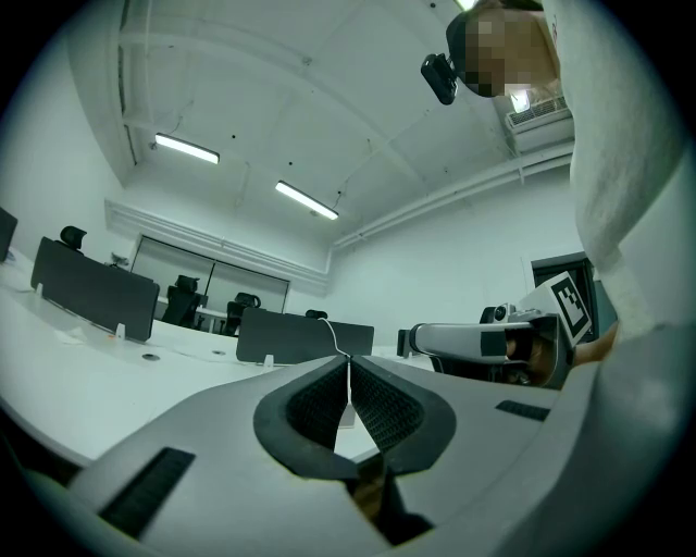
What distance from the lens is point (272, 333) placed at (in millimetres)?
681

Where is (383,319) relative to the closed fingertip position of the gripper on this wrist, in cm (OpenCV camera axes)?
(60.3, 67.5, 262.9)

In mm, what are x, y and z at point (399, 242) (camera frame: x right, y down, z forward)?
(965, -651, 2942)

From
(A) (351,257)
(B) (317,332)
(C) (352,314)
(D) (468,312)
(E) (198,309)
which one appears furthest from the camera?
(A) (351,257)

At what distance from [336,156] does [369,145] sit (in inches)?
21.42

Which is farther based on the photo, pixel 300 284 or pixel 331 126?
pixel 300 284

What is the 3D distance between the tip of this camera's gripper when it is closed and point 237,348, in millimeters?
714

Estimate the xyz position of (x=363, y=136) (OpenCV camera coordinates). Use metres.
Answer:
(0.224, -1.971, 1.884)

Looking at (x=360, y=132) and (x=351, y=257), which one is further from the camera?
(x=351, y=257)

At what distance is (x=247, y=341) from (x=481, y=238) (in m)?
2.691

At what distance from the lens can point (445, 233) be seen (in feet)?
7.529

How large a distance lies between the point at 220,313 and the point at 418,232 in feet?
12.116

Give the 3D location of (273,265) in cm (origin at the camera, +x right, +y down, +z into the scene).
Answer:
(-166.1, -24.7, 348.9)

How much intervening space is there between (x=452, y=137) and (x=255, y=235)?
388.0 cm

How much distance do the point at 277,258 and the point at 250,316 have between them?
107.11 inches

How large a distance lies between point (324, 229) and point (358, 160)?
2.040 metres

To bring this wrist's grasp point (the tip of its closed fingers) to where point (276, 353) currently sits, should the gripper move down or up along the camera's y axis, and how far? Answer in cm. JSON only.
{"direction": "down", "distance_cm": 29.5}

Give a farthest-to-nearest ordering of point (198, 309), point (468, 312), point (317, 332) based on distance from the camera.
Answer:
point (198, 309) → point (468, 312) → point (317, 332)

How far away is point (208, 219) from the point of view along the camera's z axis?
2.563 metres

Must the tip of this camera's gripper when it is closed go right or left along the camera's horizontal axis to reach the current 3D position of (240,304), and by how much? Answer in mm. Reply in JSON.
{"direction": "left", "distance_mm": 1655}

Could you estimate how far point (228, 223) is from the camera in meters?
2.829

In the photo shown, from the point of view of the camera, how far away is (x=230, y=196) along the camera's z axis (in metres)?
2.846

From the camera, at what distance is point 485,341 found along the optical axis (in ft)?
0.322

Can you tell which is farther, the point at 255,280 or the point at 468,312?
the point at 255,280

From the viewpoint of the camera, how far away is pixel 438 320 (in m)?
2.041

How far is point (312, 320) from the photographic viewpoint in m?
0.807

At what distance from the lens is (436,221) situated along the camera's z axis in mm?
2463
